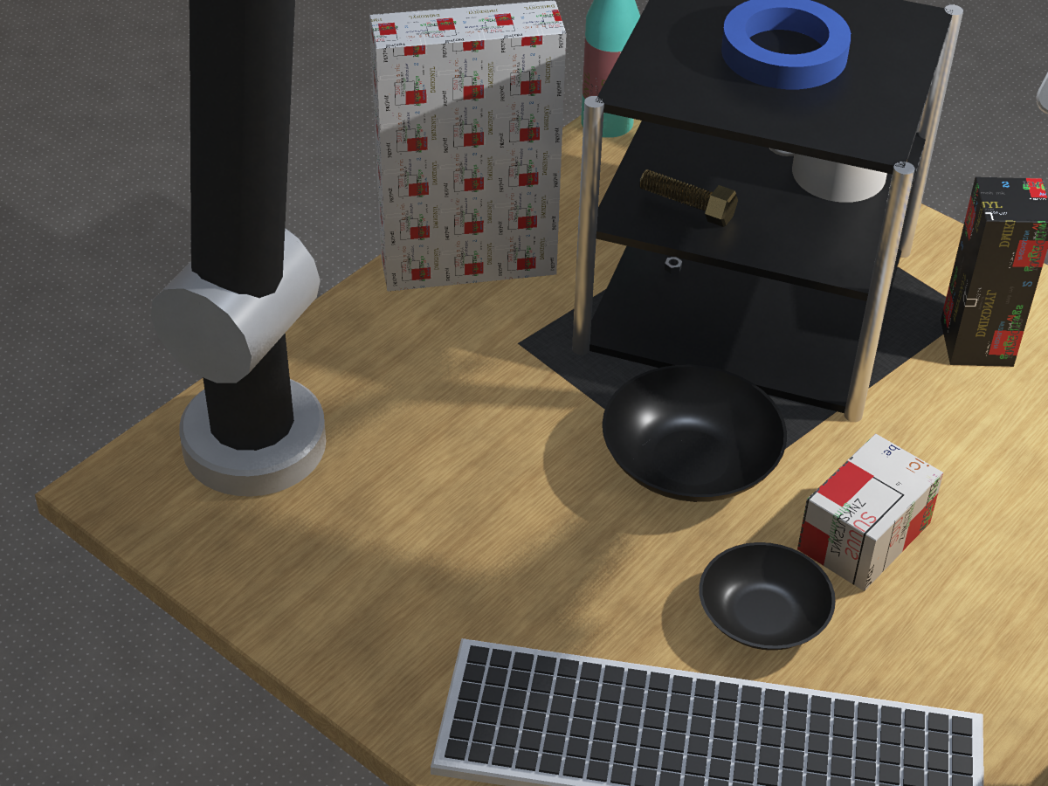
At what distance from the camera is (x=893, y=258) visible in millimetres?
1599

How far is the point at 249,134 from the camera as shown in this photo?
1.390 meters

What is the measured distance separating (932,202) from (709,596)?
1.800 meters

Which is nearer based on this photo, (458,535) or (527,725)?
(527,725)

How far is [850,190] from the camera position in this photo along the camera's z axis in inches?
67.88

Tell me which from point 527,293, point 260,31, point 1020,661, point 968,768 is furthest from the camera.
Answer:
point 527,293

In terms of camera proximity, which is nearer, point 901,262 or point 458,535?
point 458,535

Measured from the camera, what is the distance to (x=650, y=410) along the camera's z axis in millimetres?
1725

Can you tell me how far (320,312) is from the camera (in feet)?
6.031

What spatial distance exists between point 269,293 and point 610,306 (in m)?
0.428

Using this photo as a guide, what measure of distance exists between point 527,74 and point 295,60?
185.1cm

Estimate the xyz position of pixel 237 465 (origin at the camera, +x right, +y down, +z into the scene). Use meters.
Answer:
(-0.259, 0.066, 1.637)

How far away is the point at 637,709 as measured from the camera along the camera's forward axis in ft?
4.847

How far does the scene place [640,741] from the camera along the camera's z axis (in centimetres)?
145.9

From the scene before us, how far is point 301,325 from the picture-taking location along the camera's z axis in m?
1.824

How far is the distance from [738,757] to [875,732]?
0.116m

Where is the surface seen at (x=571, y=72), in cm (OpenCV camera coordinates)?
(9.1, -60.9, 345.7)
